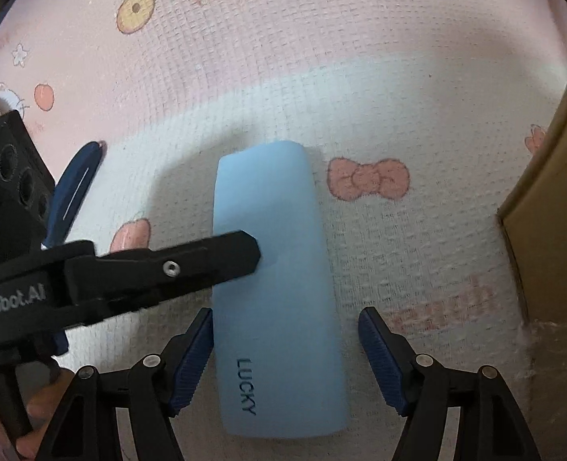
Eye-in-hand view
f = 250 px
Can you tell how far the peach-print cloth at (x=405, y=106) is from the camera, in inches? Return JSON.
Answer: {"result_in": 6}
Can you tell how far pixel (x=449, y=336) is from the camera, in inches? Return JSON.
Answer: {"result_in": 4}
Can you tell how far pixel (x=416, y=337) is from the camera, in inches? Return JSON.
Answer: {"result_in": 4}
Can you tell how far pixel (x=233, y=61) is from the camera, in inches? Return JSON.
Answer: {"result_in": 8}
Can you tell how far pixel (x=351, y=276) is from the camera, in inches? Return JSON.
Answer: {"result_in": 5}
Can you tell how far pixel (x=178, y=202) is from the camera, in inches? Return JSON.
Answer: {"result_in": 7}
